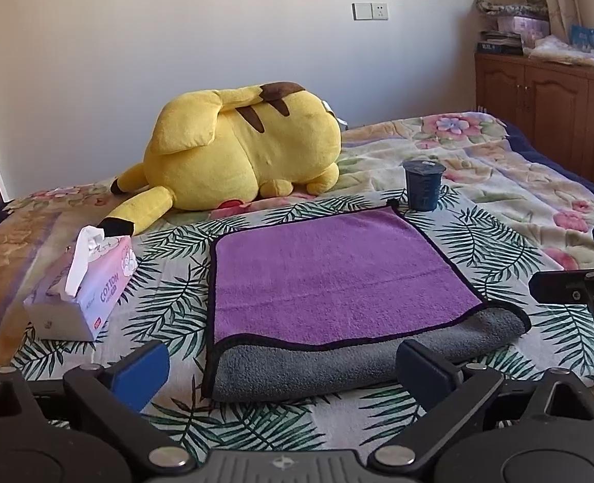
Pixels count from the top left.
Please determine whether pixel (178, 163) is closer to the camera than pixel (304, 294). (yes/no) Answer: No.
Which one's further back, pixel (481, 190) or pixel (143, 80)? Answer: Pixel (143, 80).
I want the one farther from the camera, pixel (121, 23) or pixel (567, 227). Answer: Pixel (121, 23).
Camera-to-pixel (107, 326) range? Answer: Approx. 0.382 m.
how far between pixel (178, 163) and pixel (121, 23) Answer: Approx. 1.157 m.
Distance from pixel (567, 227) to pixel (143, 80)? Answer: Approx. 1.575 m.
